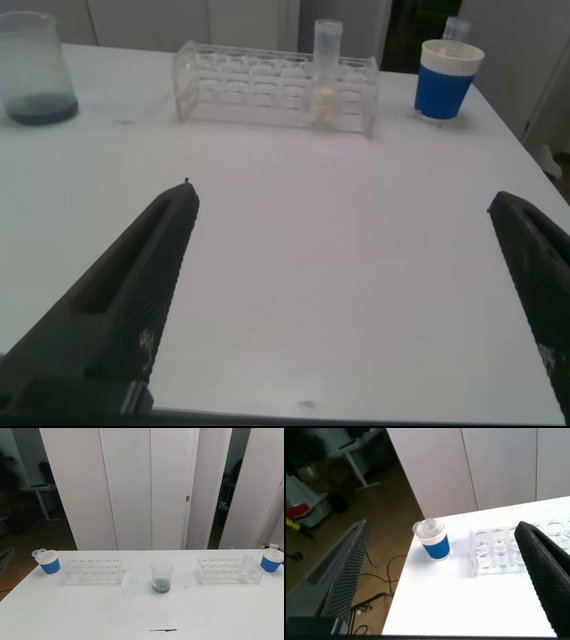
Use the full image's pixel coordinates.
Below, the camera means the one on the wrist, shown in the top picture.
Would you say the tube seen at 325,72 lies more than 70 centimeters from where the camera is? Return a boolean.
false

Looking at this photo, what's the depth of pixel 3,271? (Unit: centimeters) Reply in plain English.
The camera is separated from pixel 3,271 by 29.2 centimeters.

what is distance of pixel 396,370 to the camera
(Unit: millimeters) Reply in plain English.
Relative to the camera, pixel 396,370 sits at a depth of 238 millimeters.

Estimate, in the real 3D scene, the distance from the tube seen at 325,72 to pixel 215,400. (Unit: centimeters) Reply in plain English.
The distance of the tube seen at 325,72 from pixel 215,400 is about 36.1 centimeters.

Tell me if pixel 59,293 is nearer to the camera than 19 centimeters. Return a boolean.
false

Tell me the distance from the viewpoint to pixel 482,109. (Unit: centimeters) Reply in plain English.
Pixel 482,109 sits 54.6 centimeters from the camera.

